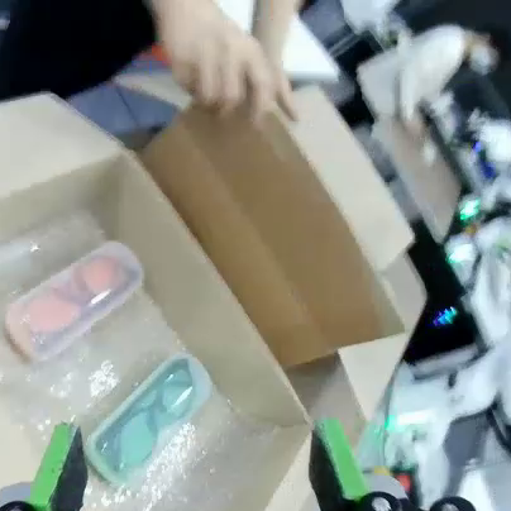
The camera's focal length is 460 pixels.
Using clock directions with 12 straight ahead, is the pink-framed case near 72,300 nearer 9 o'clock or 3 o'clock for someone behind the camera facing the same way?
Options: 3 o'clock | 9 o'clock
9 o'clock
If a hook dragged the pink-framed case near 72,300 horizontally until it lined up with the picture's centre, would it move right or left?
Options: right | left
right
